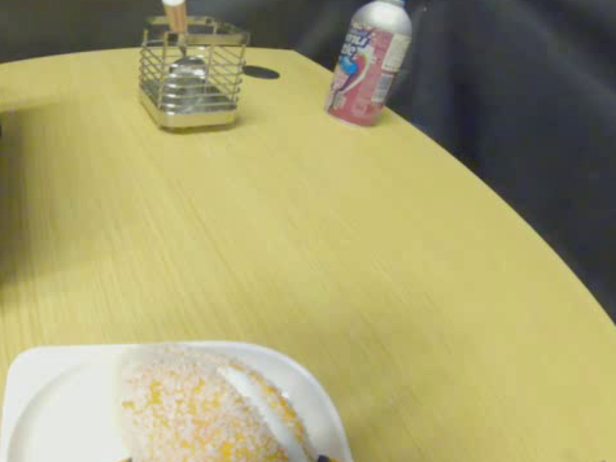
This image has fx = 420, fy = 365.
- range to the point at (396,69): 43 centimeters
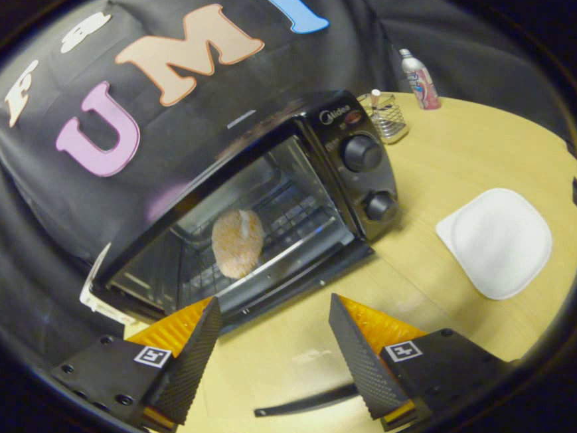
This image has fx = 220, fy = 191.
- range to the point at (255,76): 49 centimeters
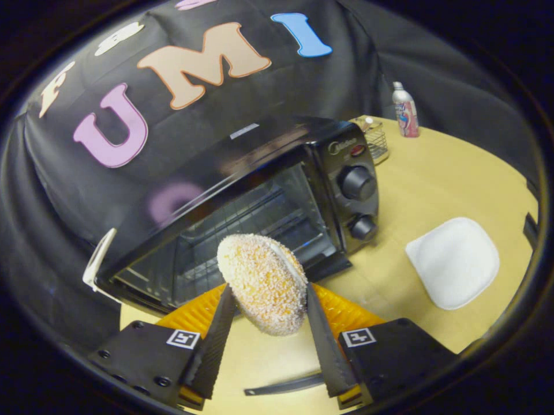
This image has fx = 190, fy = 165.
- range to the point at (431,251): 18 centimeters
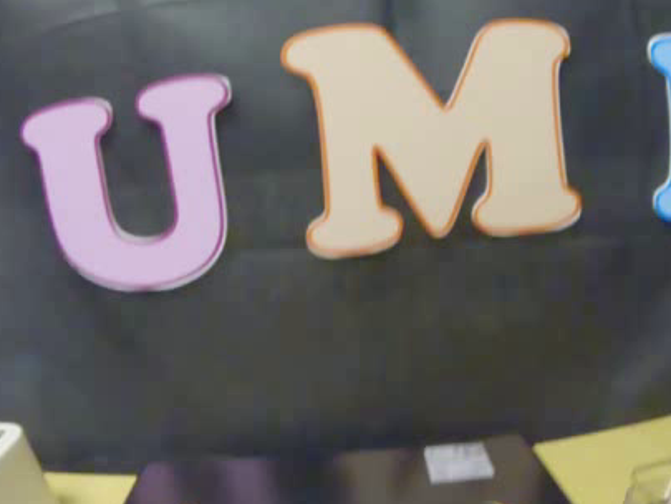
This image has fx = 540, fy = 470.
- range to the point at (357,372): 70 centimeters
